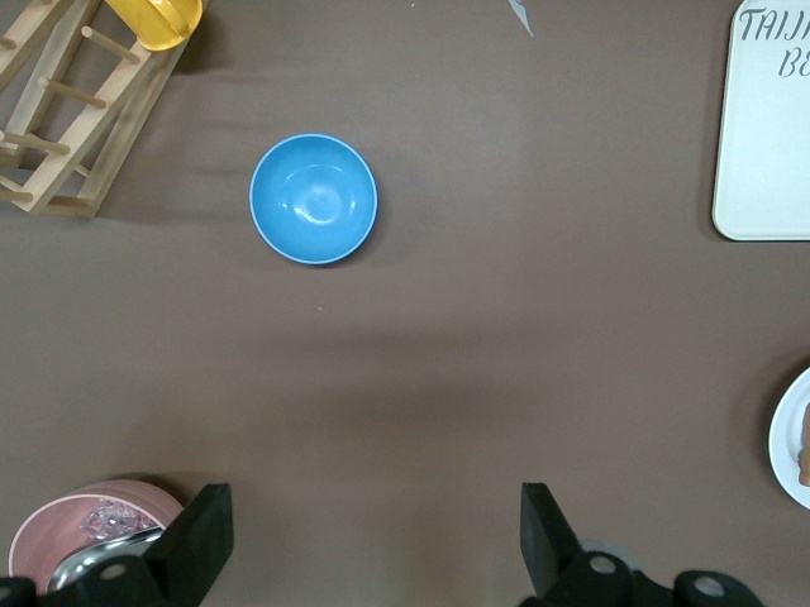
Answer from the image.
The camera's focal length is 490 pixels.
Operator: Width across the blue bowl at x=313, y=199, please. [cm]
Robot: 13.4 centimetres.
Operator: How far away from the viewer does the pink bowl at x=76, y=530 sit (cm)?
Robot: 60.2 centimetres.
